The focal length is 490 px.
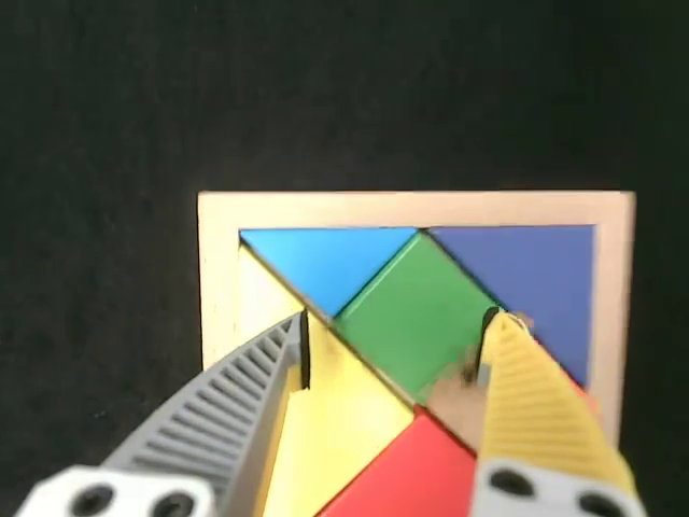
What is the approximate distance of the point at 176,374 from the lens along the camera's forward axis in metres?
0.137

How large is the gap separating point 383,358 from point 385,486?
1.54 inches

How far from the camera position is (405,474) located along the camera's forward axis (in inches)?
5.72

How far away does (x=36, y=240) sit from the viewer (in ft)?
0.427

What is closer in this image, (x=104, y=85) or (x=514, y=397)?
(x=514, y=397)

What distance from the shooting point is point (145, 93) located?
0.417ft

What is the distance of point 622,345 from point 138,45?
0.519ft

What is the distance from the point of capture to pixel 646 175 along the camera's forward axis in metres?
0.138

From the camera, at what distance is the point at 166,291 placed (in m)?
0.134

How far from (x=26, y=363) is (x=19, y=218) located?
0.040 meters

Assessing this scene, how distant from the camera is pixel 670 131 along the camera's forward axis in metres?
0.137

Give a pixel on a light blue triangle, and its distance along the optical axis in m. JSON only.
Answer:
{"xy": [328, 259], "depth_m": 0.137}

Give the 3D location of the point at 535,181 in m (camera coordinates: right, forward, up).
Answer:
(0.056, 0.136, 0.020)

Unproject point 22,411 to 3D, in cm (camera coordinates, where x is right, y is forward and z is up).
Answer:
(-8.6, 13.6, -4.4)

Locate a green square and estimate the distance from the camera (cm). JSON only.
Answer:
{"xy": [415, 313], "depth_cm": 14.0}

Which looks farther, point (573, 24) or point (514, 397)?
point (573, 24)

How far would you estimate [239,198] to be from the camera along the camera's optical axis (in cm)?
13.0

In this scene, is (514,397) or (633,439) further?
(633,439)

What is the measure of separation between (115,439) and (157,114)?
3.57 inches
